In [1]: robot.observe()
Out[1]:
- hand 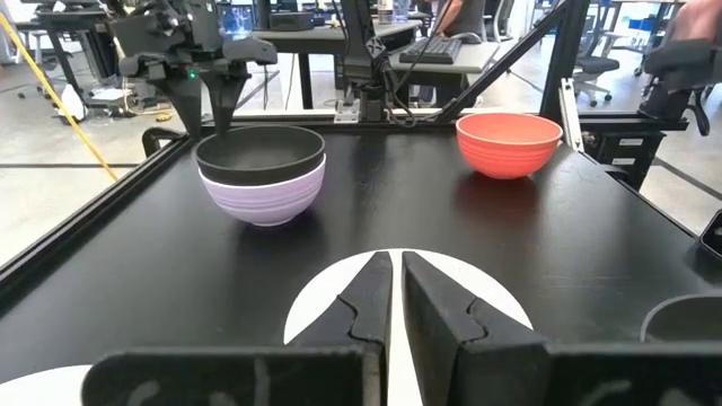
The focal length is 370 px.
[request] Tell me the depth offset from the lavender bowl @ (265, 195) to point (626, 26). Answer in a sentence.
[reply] Along the optical axis, point (626, 26) is offset behind the lavender bowl @ (265, 195) by 3627mm.
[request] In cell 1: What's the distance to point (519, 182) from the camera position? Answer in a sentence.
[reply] Judging by eye, point (519, 182) is 551mm from the camera.
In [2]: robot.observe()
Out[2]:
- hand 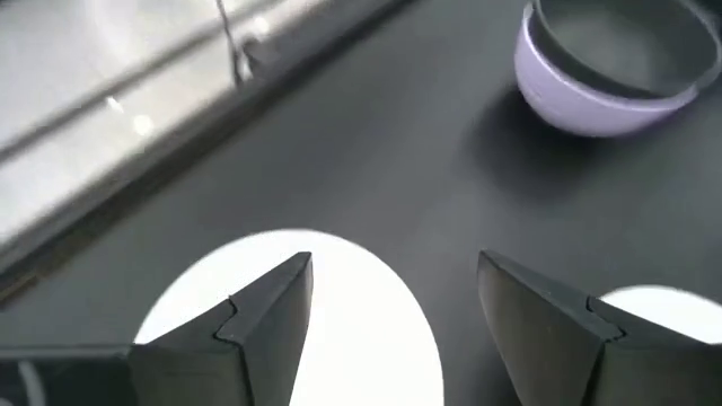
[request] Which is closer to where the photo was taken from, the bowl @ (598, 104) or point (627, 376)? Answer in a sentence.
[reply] Looking at the bowl @ (598, 104) and point (627, 376), what sits nearer the lens is point (627, 376).
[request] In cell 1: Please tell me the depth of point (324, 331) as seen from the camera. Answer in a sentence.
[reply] From the lens, point (324, 331) is about 61mm away.
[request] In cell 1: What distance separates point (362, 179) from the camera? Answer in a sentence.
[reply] The distance between the lens and point (362, 179) is 570mm.
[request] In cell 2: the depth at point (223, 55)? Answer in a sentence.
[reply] Point (223, 55) sits 1546mm from the camera.
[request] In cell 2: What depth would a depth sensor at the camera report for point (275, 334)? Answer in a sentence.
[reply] Point (275, 334) is at a depth of 73mm.
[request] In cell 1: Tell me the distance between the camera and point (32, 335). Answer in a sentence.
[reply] The photo places point (32, 335) at a depth of 317mm.
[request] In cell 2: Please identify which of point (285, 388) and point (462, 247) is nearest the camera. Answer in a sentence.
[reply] In the comparison between point (285, 388) and point (462, 247), the closer to the camera is point (285, 388).
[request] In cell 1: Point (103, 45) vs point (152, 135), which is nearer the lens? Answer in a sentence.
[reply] Looking at point (103, 45) and point (152, 135), what sits nearer the lens is point (152, 135).
